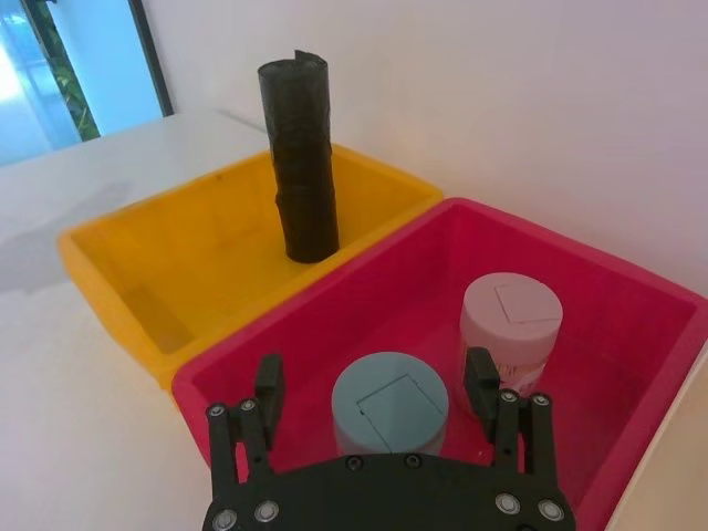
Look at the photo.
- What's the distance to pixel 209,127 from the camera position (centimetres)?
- ~64.0 centimetres
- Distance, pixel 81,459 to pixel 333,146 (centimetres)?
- ~31.2 centimetres
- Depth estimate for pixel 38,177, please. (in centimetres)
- ~54.4 centimetres
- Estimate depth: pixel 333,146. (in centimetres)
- ~41.5 centimetres
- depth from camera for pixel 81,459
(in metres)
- ~0.258 metres
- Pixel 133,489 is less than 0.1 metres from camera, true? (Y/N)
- N
